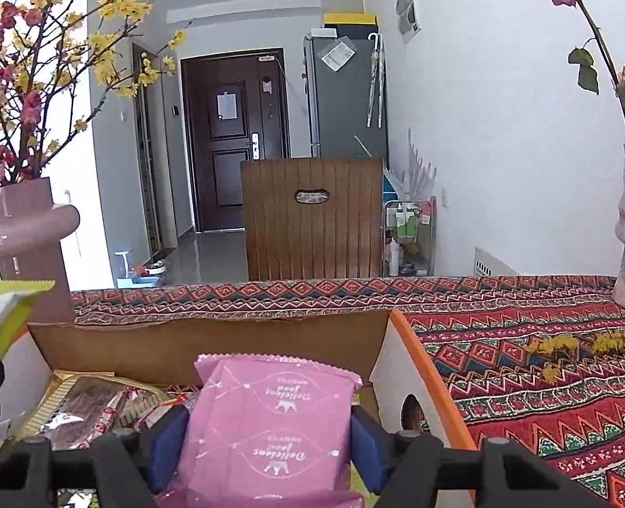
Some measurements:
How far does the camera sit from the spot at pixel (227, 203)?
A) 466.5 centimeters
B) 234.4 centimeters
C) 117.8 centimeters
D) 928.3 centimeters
A

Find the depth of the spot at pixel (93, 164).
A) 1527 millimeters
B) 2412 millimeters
B

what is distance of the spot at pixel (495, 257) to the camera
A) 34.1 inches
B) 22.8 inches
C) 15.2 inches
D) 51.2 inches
D

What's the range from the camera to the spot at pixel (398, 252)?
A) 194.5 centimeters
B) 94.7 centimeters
A

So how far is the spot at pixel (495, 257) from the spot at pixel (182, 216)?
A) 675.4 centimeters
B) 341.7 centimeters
B

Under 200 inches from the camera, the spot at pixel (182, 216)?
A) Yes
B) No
A

